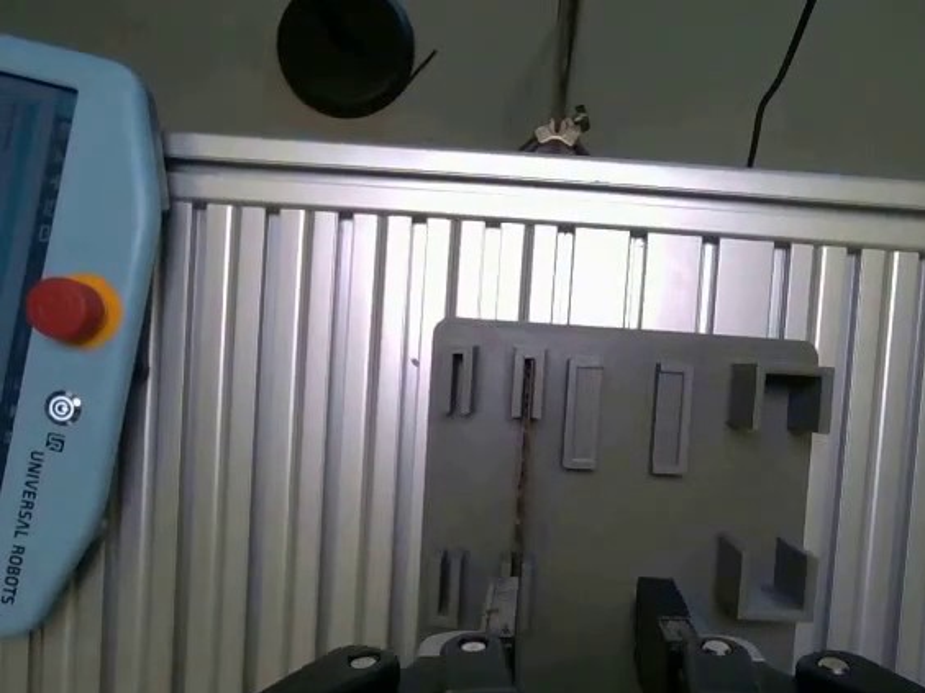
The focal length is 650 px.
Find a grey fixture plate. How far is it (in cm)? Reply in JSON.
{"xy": [650, 467], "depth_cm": 34.6}
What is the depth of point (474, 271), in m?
0.350
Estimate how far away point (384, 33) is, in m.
1.092
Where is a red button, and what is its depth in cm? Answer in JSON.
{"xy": [63, 307], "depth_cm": 29.7}
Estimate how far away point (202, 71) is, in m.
1.134
